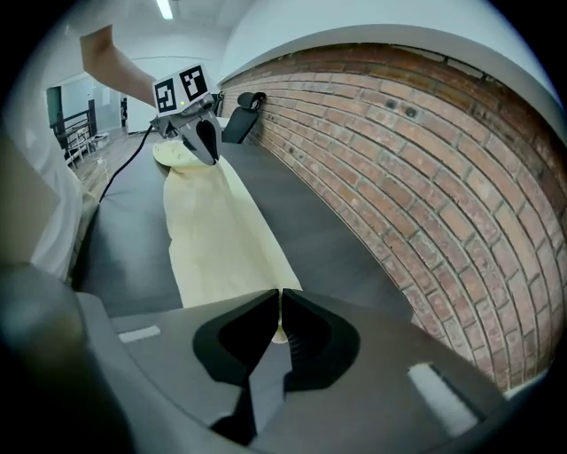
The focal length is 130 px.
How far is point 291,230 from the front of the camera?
1.216 feet

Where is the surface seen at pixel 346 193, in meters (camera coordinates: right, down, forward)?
(0.245, -0.111, 0.471)

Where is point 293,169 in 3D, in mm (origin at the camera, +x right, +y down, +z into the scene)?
(63, -289, 698)

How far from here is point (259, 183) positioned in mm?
500

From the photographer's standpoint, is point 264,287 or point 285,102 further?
point 285,102

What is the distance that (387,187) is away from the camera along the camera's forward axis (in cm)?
34.6

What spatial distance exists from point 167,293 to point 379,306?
469 millimetres

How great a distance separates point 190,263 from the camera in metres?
0.214

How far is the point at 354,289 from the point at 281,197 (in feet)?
1.205

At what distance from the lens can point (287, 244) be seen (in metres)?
0.332

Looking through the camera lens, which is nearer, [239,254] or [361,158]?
[239,254]

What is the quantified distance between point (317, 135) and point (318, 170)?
166mm

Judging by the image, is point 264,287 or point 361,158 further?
point 361,158

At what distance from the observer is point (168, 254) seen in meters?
0.214

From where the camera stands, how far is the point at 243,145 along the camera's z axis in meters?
0.788

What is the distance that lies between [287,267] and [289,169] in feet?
1.860

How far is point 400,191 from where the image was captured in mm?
317
